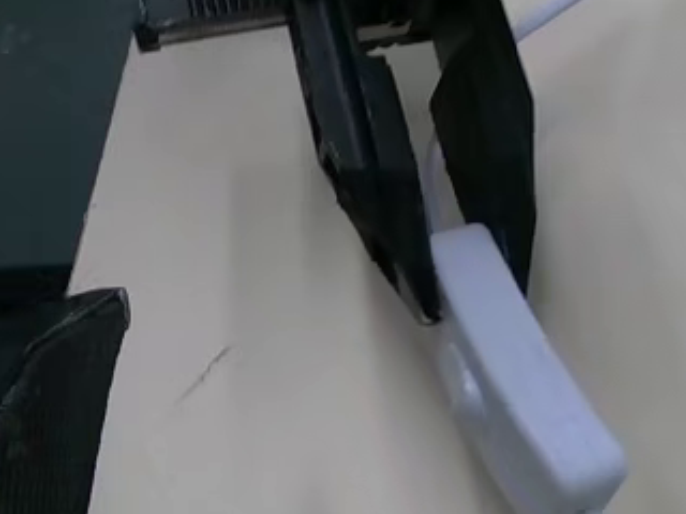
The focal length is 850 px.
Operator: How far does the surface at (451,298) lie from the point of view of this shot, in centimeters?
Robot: 14.8
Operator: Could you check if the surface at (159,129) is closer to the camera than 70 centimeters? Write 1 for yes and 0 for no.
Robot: 1
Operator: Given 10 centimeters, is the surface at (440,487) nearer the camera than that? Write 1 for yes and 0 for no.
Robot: 0
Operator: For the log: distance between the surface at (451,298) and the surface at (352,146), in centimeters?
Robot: 3.3
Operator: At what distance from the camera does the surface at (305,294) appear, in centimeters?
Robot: 23.8
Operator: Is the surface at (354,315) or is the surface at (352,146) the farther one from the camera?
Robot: surface at (354,315)
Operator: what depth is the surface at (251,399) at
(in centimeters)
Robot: 22.1
